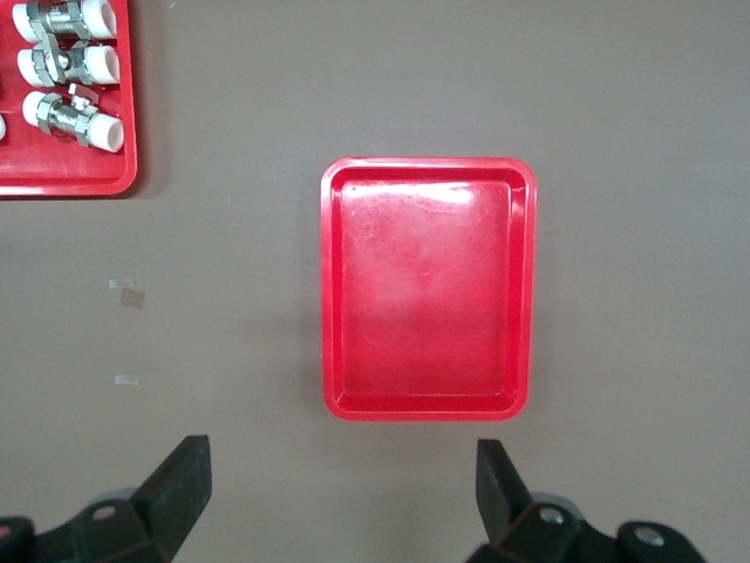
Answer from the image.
(1) Please estimate the fingertips' distance from the tray near (x=428, y=255). Give it in cm.
Solution: 44.1 centimeters
